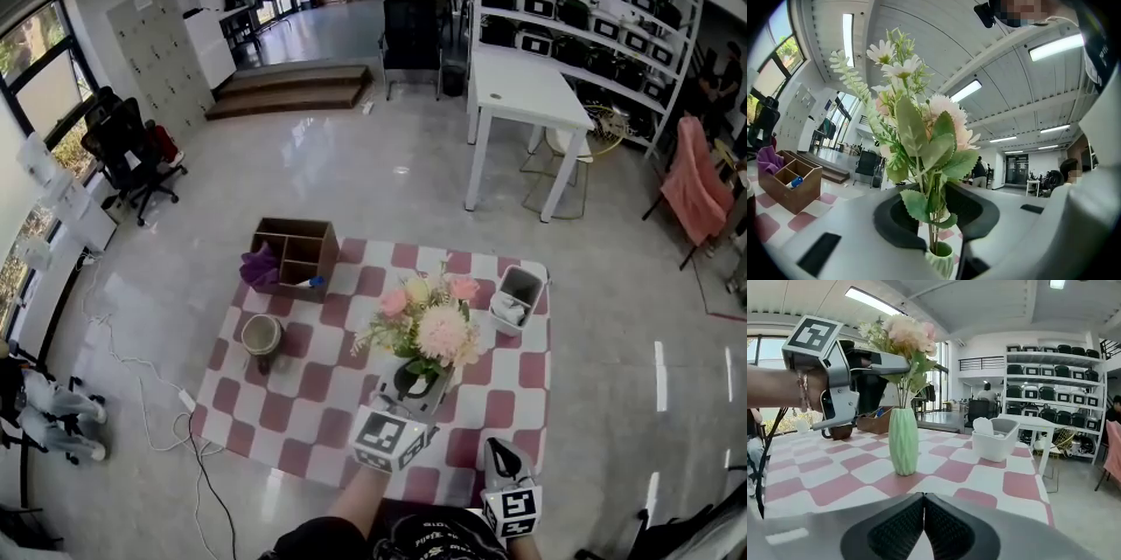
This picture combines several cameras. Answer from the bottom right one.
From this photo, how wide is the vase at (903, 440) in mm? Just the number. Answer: 53
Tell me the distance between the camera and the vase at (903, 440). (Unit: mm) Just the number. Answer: 215
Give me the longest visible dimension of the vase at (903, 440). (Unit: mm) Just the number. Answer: 124
